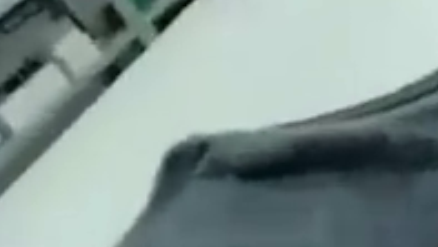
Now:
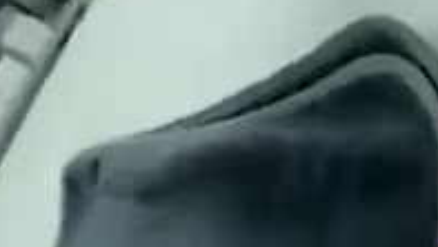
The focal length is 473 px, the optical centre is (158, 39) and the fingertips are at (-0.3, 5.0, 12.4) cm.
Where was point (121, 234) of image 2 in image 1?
[220, 202]
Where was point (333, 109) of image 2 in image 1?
[424, 122]
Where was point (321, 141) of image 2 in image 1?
[413, 139]
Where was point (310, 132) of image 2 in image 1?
[406, 133]
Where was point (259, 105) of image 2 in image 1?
[363, 115]
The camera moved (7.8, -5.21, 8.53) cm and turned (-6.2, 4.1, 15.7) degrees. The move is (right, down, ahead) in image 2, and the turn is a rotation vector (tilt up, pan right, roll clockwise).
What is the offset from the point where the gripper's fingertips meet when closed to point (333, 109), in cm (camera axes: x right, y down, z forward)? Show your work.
In image 1: (424, 122)
Lens distortion: significant, but it mostly cancels in the depth
Corrected for the turn = (424, 122) rotated by (6.2, -4.1, -15.7) degrees = (385, 1)
Shift in y = 1 − 109 = -108 px
Pixels from centre = 1 − 39 = -38 px
Depth = (focal length × move down − pixels from centre × move ahead) ÷ shift = (473 × (-5.21) − (-38) × 8.53) ÷ (-108) = (-2464.33 − (-324.14)) ÷ (-108) = -2140.19 ÷ (-108) = 19.8 cm
Right of the camera ≈ 7.7 cm
Down from the camera ≈ 3.1 cm
Offset = (right, down, depth) − fingertips = (7.7, 3.1, 19.8) − (-0.3, 5.0, 12.4) = (8.0, -1.9, 7.4) cm
Would closing now pinch that exact spot? no
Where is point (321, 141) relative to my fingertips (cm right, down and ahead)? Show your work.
In image 1: (413, 139)
Lens distortion: significant, but it mostly cancels in the depth
Corrected for the turn = (413, 139) rotated by (6.2, -4.1, -15.7) degrees = (379, 20)
Shift in y = 20 − 141 = -121 px
Pixels from centre = 20 − 39 = -19 px
Depth = (focal length × move down − pixels from centre × move ahead) ÷ shift = (473 × (-5.21) − (-19) × 8.53) ÷ (-121) = (-2464.33 − (-162.07)) ÷ (-121) = -2302.26 ÷ (-121) = 19.0 cm
Right of the camera ≈ 6.9 cm
Down from the camera ≈ 4.3 cm
Offset = (right, down, depth) − fingertips = (6.9, 4.3, 19.0) − (-0.3, 5.0, 12.4) = (7.2, -0.7, 6.6) cm
Would closing now pinch that exact spot? no
